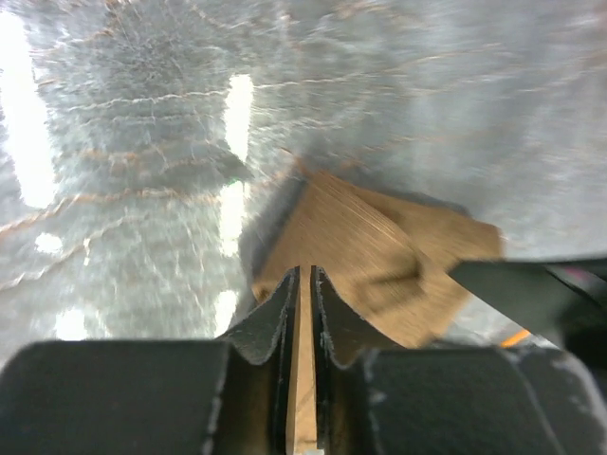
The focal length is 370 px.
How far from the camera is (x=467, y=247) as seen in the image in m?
0.24

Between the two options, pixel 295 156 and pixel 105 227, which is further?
pixel 295 156

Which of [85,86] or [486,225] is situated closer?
[85,86]

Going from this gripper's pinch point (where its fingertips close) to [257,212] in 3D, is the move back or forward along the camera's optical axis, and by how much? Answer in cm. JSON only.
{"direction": "forward", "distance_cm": 3.8}

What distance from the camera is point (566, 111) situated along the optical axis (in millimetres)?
246

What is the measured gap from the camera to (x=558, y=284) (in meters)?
0.18

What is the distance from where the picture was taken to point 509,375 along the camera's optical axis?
32 millimetres

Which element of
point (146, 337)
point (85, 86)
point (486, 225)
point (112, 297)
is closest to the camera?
point (85, 86)

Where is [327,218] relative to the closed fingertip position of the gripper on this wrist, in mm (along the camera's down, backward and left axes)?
(-24, -30, -11)

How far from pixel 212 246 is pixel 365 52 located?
117 mm

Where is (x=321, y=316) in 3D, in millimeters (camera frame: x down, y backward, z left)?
(22, -95, -3)

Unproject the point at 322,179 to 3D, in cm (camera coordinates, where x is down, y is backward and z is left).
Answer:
(-2.4, -18.2, -0.7)

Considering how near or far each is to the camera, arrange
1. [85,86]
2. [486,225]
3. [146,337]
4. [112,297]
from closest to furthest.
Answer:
[85,86], [112,297], [146,337], [486,225]

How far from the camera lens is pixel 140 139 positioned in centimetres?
14.8

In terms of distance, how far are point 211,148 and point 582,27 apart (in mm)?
223

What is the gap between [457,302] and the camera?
0.26m

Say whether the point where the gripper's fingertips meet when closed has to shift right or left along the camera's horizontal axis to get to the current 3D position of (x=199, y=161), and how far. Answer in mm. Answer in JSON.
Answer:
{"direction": "left", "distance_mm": 46}

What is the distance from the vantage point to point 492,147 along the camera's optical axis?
0.23 m

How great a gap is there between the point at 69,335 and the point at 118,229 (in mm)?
63

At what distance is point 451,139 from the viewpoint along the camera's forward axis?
216mm

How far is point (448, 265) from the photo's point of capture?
9.10 inches

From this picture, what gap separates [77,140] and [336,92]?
0.359 ft

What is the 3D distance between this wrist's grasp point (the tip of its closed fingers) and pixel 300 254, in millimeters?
34

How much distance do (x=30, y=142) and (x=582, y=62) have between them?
0.30 metres

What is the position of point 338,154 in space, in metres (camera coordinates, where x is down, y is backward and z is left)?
(-0.038, -0.190, -0.015)

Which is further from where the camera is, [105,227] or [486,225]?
[486,225]

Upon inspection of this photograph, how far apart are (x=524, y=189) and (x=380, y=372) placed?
0.939 feet
